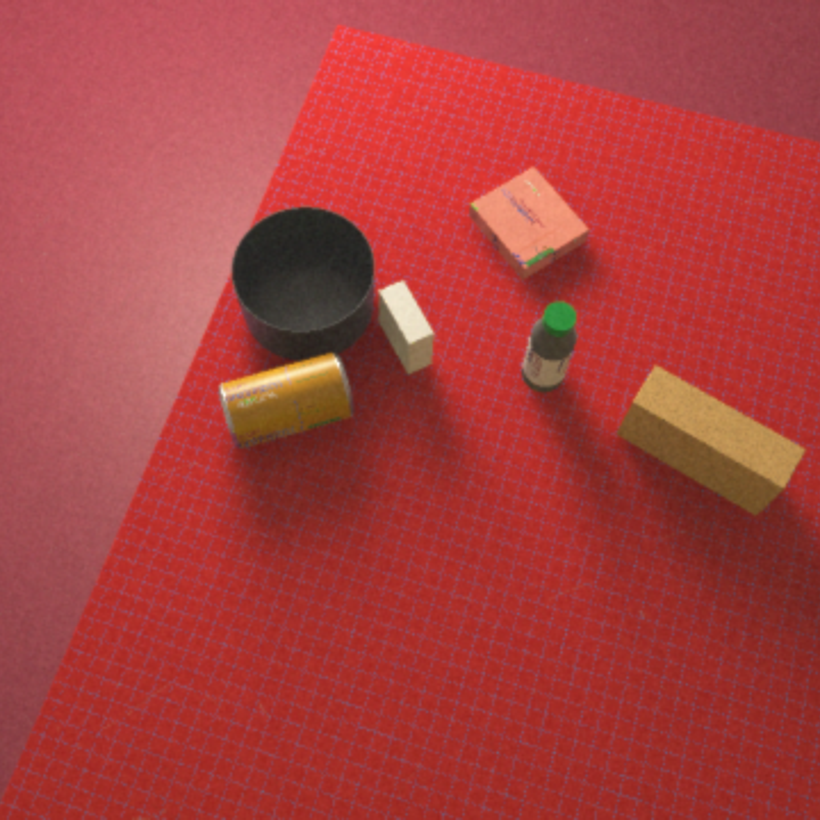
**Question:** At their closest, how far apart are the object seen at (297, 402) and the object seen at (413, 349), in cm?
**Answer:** 6.2 cm

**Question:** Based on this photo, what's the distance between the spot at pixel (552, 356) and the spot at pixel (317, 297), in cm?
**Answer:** 26.4 cm

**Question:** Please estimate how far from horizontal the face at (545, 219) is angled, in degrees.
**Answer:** 0°

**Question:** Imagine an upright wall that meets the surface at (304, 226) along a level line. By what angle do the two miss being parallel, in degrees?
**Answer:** 2°

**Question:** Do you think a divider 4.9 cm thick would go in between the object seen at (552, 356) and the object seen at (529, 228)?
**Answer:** yes

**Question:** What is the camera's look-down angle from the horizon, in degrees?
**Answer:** 67°

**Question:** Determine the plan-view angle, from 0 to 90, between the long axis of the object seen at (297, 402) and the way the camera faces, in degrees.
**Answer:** 70°

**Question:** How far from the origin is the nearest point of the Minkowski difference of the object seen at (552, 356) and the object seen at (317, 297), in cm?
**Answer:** 16.4 cm

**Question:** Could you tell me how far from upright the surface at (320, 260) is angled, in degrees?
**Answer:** 90°

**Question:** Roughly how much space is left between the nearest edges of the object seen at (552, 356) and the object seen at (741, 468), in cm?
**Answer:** 7.3 cm

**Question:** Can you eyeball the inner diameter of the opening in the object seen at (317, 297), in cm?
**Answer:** 14.1 cm

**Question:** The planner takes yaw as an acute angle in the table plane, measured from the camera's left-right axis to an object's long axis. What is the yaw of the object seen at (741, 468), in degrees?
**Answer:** 33°

